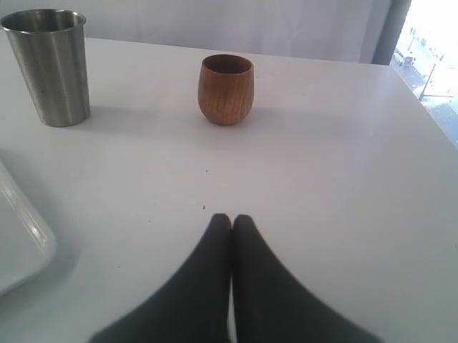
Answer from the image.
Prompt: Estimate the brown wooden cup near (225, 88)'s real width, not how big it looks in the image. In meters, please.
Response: 0.074

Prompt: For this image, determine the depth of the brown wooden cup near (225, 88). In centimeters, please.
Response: 43.5

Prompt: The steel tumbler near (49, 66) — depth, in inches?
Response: 15.8

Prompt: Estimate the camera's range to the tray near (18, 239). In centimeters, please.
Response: 30.8

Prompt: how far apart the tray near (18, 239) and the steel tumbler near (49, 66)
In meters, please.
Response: 0.199

